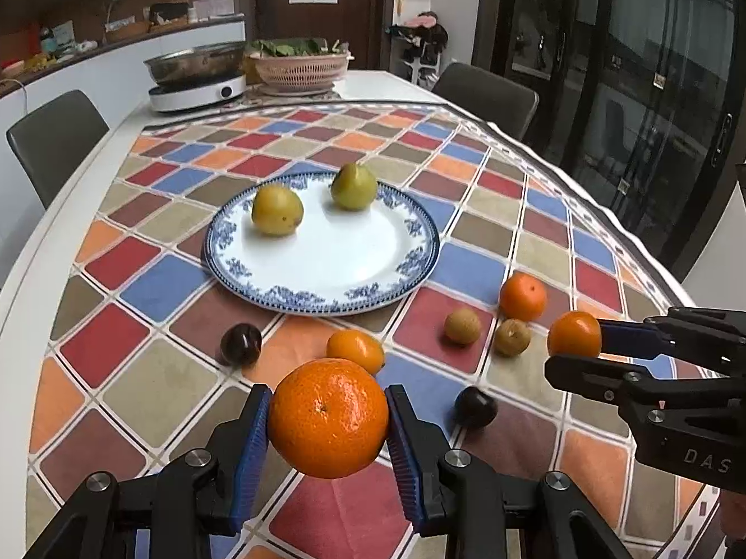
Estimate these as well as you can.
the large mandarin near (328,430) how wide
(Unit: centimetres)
roughly 3.6 centimetres

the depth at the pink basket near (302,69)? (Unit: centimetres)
roughly 63.2 centimetres

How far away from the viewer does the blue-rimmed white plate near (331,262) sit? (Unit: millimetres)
roughly 297 millimetres

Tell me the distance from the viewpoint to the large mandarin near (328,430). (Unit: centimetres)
roughly 9.1 centimetres

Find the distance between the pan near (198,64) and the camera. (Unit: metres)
roughly 0.581 metres

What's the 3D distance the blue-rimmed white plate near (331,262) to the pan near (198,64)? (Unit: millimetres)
roughly 637 millimetres

